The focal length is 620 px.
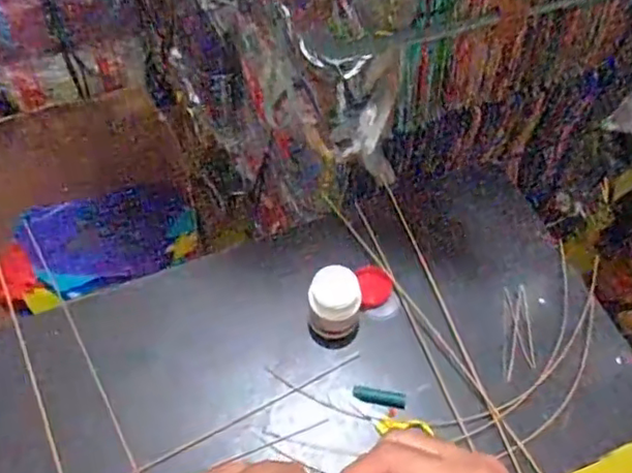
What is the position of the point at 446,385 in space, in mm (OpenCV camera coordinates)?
(147, 169, 699)

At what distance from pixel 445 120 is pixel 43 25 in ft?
3.354

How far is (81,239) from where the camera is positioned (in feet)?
4.556

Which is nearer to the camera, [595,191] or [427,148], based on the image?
[427,148]

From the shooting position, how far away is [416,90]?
88.7cm

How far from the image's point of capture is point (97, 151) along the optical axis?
4.652 feet

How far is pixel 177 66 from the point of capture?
4.846 feet

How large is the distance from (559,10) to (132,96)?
92.8cm

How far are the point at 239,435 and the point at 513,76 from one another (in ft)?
2.209

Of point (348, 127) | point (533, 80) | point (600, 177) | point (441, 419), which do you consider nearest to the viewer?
point (441, 419)

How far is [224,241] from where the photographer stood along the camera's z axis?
149.1cm

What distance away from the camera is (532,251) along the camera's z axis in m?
0.773

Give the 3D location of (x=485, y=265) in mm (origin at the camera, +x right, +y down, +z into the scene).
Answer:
(213, 37, 775)

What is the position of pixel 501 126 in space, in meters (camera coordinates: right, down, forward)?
(0.308, -0.183, 1.027)

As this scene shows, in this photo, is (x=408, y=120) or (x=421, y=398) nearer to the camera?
(x=421, y=398)

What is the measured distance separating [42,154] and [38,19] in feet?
1.110

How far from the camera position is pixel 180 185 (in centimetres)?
147.8

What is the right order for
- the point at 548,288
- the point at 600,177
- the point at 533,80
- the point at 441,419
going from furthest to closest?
the point at 600,177, the point at 533,80, the point at 548,288, the point at 441,419

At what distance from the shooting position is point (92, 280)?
54.50 inches

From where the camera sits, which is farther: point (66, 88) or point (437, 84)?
point (66, 88)

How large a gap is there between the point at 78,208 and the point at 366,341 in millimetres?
902

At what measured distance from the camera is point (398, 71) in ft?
2.746

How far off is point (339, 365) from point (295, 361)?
0.168 ft
